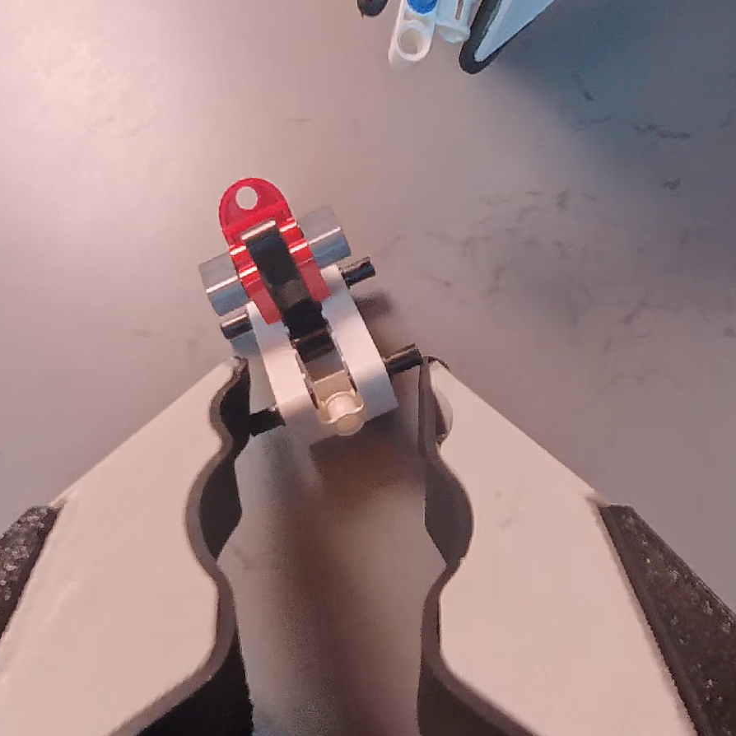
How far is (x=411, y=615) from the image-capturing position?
5.56 inches

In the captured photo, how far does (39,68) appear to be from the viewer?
19.8cm

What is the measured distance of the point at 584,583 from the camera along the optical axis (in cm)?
8.1

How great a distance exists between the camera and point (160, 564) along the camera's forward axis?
0.268 feet

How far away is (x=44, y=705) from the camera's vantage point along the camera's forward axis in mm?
63

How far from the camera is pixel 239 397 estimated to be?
0.126 meters

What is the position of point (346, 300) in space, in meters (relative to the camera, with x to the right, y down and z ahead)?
(-0.005, -0.013, 0.150)

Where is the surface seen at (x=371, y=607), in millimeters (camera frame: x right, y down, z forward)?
(1, 54, 142)

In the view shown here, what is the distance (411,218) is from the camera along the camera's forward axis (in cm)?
17.7

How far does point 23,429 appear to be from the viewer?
0.160 m

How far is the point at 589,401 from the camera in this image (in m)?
0.158

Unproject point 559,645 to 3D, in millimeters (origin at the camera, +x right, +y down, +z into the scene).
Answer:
(21, 32, 72)
